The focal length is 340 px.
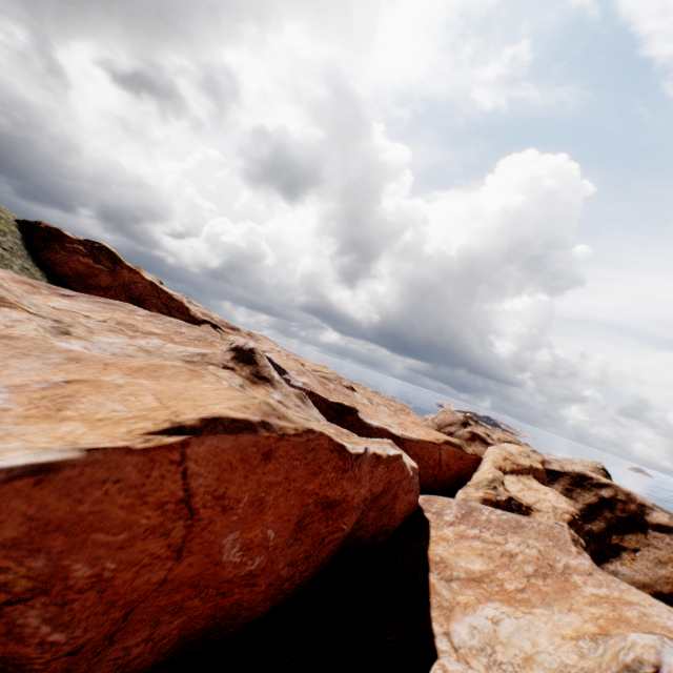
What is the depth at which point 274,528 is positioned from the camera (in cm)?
1045

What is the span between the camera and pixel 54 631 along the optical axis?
263 inches

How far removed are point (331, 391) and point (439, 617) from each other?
29.5 metres

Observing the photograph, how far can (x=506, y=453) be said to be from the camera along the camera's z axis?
1464 inches

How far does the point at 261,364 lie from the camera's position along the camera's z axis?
27.1 m

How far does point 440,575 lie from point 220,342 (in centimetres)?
2677

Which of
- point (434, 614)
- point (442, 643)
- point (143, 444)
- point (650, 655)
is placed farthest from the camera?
point (434, 614)

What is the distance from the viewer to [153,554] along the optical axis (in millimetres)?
7668

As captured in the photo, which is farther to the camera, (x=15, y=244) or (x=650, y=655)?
(x=15, y=244)

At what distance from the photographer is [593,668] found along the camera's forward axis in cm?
1191

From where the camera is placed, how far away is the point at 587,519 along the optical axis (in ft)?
124

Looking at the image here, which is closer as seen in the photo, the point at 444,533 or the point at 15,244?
the point at 444,533

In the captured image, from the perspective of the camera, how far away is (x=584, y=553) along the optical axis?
18.2m

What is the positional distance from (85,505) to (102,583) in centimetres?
213

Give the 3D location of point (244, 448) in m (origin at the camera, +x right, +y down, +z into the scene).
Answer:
(-2.45, 2.98, 8.97)

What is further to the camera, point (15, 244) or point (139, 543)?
point (15, 244)

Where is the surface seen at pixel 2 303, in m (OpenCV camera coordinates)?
(-14.60, -1.45, 14.71)

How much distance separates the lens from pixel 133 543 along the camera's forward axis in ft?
23.6

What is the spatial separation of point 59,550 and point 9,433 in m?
2.43

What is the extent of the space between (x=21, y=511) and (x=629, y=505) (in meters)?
50.8

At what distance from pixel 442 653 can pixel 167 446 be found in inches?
562

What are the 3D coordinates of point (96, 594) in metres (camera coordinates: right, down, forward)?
(-5.03, 5.40, 7.04)

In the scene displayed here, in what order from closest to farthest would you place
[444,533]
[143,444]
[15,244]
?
[143,444]
[444,533]
[15,244]
